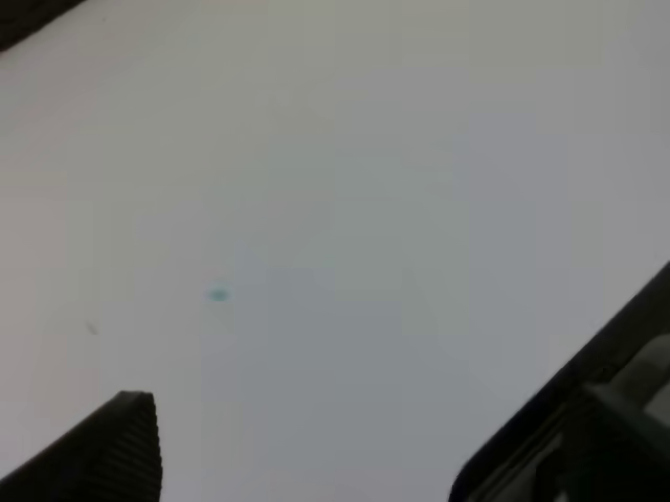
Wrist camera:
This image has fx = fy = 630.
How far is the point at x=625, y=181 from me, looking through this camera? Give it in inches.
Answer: Approx. 15.5 inches
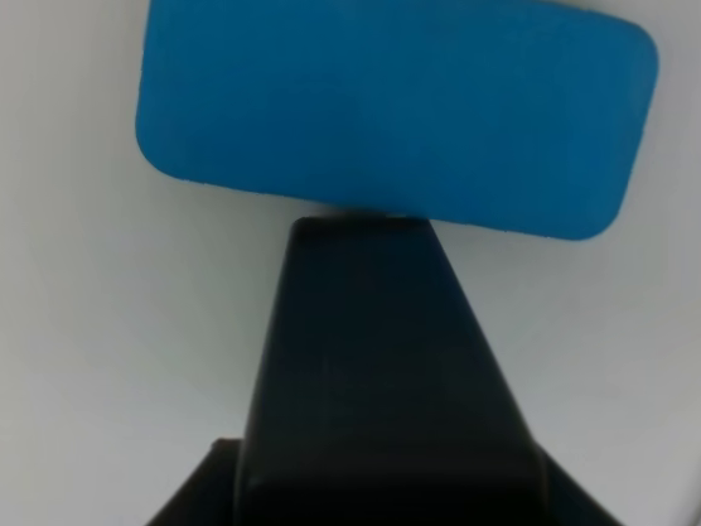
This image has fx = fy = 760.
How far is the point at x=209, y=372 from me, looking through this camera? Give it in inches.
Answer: Approx. 8.0 inches
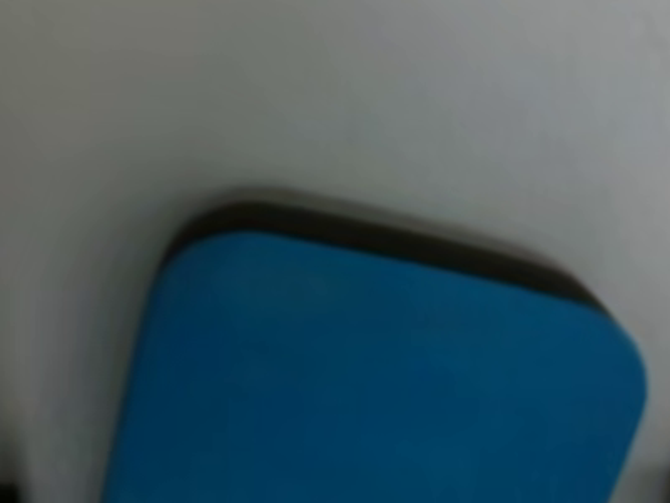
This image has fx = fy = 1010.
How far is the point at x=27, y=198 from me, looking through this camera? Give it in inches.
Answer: Approx. 4.3 inches
